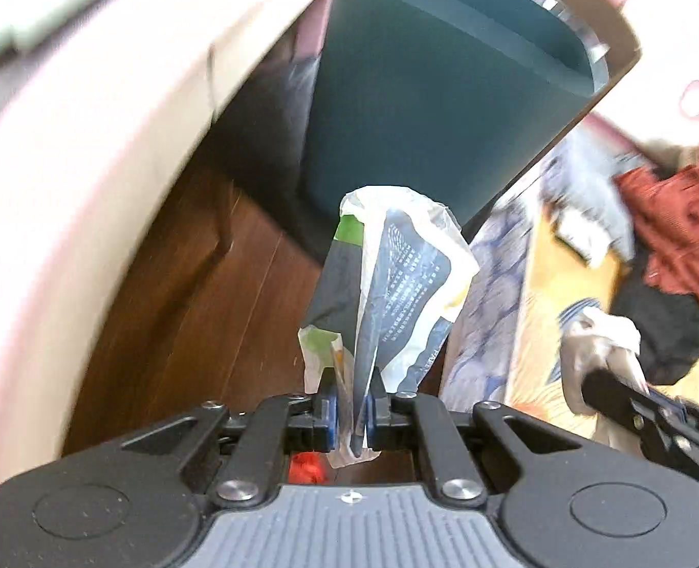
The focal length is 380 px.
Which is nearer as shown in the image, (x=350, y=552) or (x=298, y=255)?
(x=350, y=552)

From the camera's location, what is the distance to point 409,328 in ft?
0.484

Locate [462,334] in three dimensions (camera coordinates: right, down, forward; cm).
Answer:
(19.7, 8.8, 64.6)

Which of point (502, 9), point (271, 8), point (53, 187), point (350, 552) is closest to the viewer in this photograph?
point (350, 552)

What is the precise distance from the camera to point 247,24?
0.201 m

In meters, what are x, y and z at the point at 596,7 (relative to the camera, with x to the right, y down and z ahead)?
(0.336, -0.377, 0.334)

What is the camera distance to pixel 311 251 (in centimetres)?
44.6

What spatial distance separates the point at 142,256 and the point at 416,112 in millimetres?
783

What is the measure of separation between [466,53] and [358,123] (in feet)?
0.394

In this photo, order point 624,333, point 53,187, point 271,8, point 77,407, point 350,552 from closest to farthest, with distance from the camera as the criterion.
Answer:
point 350,552 → point 53,187 → point 624,333 → point 271,8 → point 77,407

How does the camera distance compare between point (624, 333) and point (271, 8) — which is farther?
point (271, 8)

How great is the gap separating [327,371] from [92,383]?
2.721 ft

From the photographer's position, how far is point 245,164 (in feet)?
1.482

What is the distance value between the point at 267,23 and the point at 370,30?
82 millimetres

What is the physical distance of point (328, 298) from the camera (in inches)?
4.91

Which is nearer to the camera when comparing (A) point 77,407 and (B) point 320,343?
(B) point 320,343

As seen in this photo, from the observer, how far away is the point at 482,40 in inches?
7.43

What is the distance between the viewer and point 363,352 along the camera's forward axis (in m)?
0.115

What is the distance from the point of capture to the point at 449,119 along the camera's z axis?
256 millimetres

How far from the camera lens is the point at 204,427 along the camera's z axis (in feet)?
0.263

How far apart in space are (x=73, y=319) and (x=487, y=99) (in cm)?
27.6

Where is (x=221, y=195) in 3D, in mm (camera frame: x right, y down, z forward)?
(-245, -168, 690)

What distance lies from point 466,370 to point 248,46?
1.746 feet
